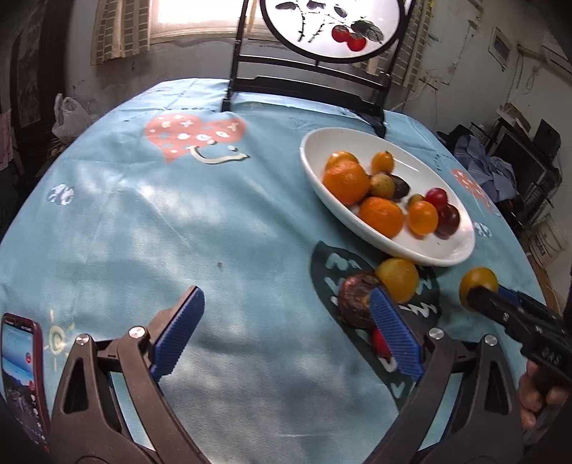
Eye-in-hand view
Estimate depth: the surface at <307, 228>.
Somewhere near 19.8cm.
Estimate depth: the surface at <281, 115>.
Somewhere near 37.0cm.
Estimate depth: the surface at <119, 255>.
Somewhere near 14.2cm.
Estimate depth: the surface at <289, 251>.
Somewhere near 18.3cm.
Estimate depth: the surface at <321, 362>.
Somewhere near 12.7cm.
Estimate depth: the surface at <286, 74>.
Somewhere near 87.8cm.
